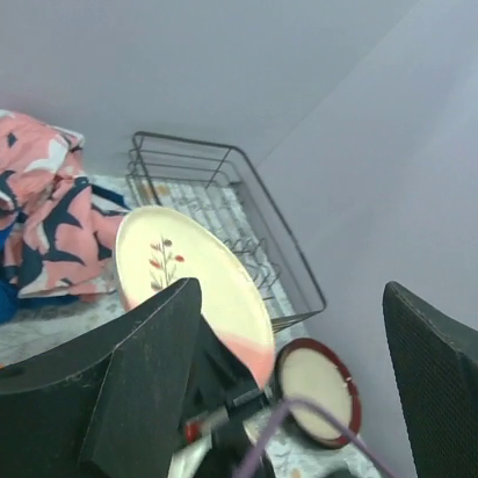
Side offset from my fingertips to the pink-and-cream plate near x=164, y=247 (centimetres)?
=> 12.6 centimeters left
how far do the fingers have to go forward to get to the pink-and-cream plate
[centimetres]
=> 19.4 centimeters
